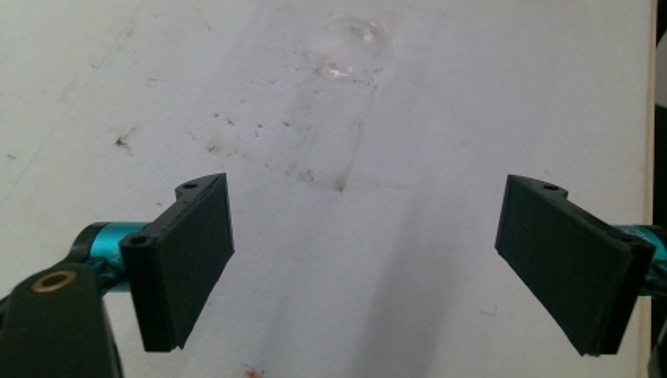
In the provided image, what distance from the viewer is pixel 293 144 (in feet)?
0.58

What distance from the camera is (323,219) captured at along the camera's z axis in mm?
164

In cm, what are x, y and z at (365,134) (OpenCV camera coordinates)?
(1.7, -2.9, 17.9)

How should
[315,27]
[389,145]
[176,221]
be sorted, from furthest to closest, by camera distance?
[315,27] > [389,145] > [176,221]

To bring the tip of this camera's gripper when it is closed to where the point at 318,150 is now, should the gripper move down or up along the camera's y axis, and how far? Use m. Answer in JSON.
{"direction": "up", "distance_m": 0.027}

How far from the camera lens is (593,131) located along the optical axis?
0.18 m

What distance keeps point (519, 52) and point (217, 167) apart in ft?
0.59

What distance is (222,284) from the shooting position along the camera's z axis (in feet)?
0.51

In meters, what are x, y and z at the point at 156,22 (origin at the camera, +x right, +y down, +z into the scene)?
(-0.109, -0.103, 0.209)

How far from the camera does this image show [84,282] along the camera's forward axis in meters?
0.06

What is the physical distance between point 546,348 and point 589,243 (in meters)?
0.10

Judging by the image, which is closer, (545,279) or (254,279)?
(545,279)

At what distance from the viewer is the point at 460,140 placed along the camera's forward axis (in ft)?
0.58

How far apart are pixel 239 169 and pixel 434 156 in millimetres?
100

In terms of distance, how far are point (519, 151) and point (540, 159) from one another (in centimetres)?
1.1

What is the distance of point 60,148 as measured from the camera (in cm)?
18.1

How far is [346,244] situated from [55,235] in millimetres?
141

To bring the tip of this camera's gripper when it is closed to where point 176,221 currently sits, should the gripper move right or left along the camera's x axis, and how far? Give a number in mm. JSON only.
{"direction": "left", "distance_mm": 45}

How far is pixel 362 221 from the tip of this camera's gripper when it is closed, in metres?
0.05

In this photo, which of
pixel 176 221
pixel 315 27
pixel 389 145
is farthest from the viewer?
pixel 315 27

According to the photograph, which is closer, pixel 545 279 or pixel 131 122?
pixel 545 279

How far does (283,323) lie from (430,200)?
88 mm

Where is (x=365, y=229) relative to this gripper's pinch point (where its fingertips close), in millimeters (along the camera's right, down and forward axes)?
(6, 11, 48)

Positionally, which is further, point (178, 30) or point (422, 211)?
point (178, 30)

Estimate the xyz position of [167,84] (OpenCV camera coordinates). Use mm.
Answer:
(-95, -60, 193)

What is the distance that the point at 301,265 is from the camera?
0.16 meters

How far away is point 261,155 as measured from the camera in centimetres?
17.7
